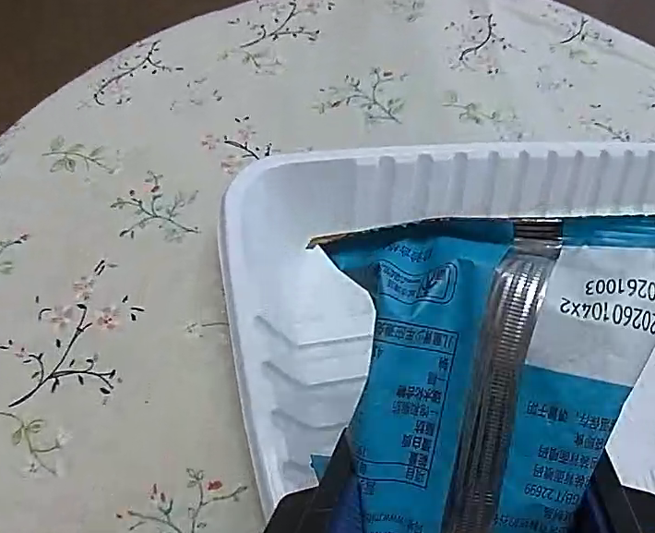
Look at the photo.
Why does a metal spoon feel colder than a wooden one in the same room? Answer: Metal conducts heat away from your hand faster than wood does.
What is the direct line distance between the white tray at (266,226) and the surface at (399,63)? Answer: about 141 millimetres
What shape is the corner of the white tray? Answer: Rounded
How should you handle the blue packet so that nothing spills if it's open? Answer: Grip it gently without squeezing, and keep any open end facing up.
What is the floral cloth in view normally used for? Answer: It is normally used to cover and protect a table.
